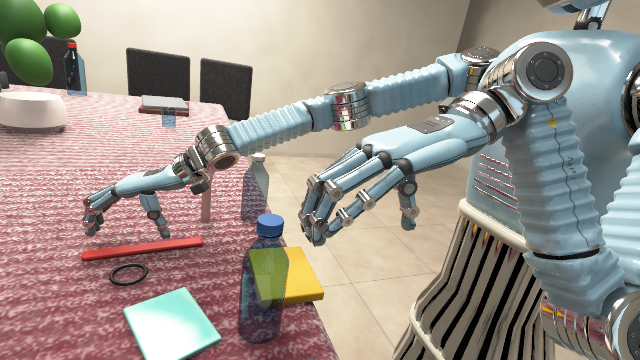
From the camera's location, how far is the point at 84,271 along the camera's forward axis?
0.58 metres

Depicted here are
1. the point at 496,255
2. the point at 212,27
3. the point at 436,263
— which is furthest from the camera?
the point at 212,27

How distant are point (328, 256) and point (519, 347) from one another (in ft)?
4.76

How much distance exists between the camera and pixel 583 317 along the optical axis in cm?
34.5

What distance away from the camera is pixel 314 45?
3.63 metres

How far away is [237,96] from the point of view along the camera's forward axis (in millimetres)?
2968

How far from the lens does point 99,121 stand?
1514mm

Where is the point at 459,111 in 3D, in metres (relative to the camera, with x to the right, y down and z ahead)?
(0.152, -0.075, 0.349)

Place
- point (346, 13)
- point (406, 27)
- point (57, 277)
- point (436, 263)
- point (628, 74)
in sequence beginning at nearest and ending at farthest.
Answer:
point (628, 74)
point (57, 277)
point (436, 263)
point (346, 13)
point (406, 27)

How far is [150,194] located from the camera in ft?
1.97

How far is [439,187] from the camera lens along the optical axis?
3.77m

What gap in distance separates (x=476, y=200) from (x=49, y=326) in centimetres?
79.5

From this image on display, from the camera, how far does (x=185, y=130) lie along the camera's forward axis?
1.59m

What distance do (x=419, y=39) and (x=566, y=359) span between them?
3.63 metres

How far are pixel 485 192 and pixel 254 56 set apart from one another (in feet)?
10.72

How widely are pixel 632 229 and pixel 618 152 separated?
192mm

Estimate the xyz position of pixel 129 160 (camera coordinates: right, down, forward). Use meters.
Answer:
(-0.664, -0.068, 1.117)

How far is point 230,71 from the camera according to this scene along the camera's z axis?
2.91 metres

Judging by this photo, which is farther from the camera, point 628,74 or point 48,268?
point 48,268

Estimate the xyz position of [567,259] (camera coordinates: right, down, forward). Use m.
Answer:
(0.260, 0.084, 0.337)

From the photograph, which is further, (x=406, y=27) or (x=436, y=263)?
(x=406, y=27)

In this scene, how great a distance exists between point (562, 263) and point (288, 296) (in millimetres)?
412

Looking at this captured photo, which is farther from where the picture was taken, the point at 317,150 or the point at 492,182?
the point at 317,150
